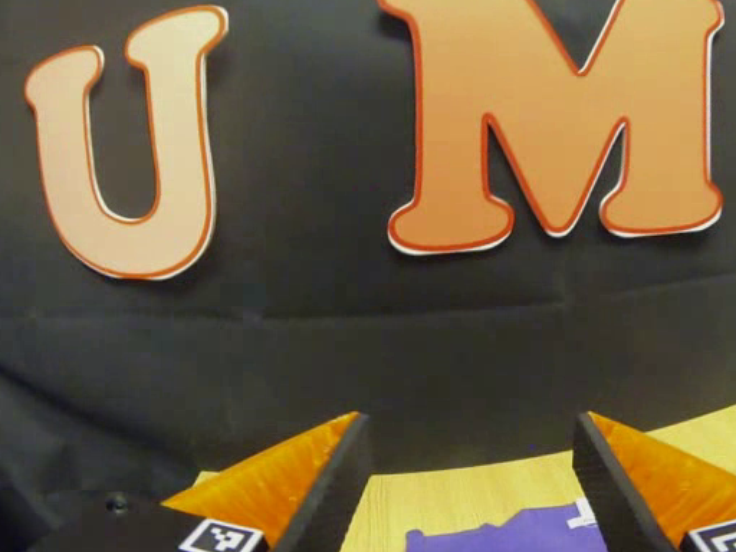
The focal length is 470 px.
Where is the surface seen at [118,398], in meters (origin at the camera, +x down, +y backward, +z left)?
(0.223, -0.630, 0.403)

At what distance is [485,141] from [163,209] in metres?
0.359

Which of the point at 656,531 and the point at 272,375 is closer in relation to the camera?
the point at 656,531

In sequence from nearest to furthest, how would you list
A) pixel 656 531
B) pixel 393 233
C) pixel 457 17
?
pixel 656 531
pixel 457 17
pixel 393 233

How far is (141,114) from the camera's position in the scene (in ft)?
1.488

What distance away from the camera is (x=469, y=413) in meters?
0.574

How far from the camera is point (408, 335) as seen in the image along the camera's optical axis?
0.533m

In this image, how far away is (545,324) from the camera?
0.505 meters

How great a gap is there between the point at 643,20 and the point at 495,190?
0.269 meters

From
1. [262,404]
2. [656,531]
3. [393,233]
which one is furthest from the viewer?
[262,404]

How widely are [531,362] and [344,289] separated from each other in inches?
9.78

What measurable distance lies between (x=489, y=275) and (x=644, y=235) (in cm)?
18.6

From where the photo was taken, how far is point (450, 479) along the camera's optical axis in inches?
24.22

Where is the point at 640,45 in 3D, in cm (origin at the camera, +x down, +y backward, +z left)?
(-27.0, -35.4, -27.0)

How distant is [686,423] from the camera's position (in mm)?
576

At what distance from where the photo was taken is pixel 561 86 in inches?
15.13

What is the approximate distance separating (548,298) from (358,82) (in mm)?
333

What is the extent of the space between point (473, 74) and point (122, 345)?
590 millimetres

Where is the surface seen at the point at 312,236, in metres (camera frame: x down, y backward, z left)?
(-0.047, -0.495, 0.061)

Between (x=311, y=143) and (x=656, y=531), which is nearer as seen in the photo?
(x=656, y=531)

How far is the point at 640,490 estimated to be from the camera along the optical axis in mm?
91

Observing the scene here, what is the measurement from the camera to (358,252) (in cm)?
49.7
